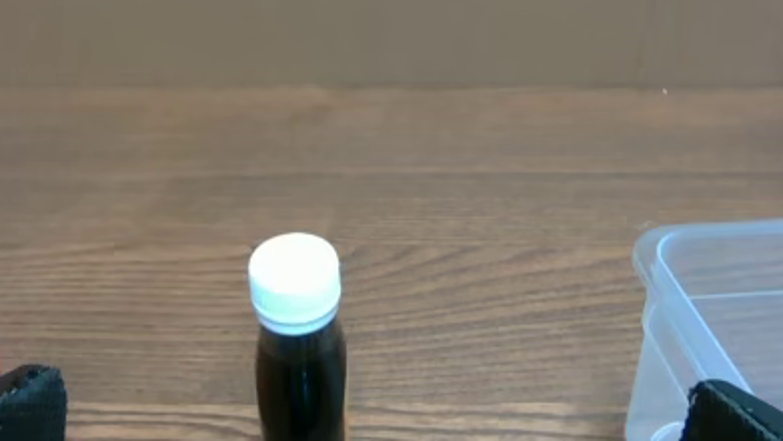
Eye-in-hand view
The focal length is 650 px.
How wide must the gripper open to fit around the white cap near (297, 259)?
2.8 centimetres
